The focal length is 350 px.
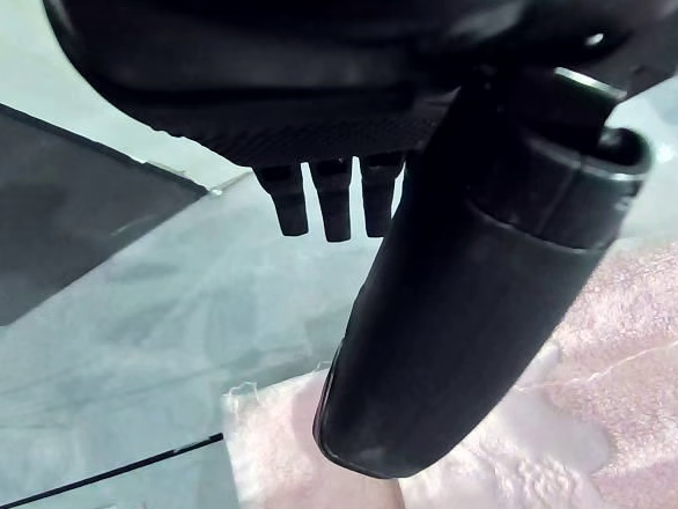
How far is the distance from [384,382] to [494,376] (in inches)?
0.78

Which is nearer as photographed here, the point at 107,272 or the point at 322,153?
the point at 322,153

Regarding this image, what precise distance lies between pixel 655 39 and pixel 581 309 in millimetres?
160

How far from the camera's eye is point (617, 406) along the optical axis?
0.514ft

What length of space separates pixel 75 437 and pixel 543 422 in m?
0.488

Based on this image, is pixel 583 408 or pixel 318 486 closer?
pixel 583 408

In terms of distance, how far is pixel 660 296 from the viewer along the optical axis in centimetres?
15.6

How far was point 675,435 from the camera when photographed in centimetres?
14.3

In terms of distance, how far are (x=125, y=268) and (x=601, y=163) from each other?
0.483 m

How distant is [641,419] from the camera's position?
151 mm

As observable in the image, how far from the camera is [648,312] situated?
0.157 meters

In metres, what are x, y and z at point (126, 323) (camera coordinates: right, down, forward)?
(-0.239, 0.078, 0.418)

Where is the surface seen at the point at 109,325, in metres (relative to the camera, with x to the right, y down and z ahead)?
(-0.266, 0.083, 0.431)

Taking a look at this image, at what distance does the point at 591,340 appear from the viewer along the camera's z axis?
167 millimetres

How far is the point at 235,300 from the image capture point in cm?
35.1

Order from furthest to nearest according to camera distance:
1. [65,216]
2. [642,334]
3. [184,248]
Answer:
[184,248] → [65,216] → [642,334]

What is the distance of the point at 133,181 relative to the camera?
0.966 feet

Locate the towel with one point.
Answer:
(627, 353)
